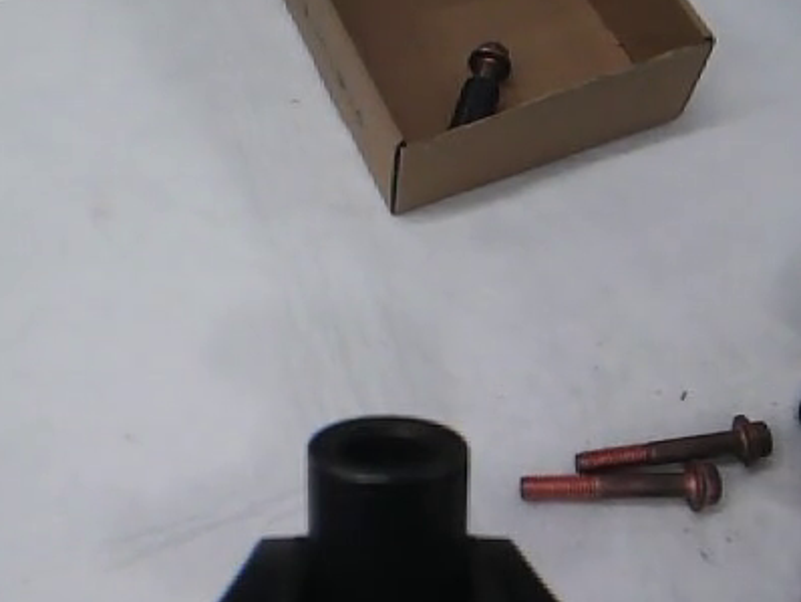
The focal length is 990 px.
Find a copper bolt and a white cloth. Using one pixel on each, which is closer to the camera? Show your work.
Copper bolt: pixel (699, 484), depth ≈ 36.3 cm
White cloth: pixel (67, 262), depth ≈ 41.3 cm
Depths: 36.3 < 41.3
Answer: copper bolt
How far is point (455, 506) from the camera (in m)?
0.107
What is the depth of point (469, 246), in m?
0.421
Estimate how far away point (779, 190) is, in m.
0.439
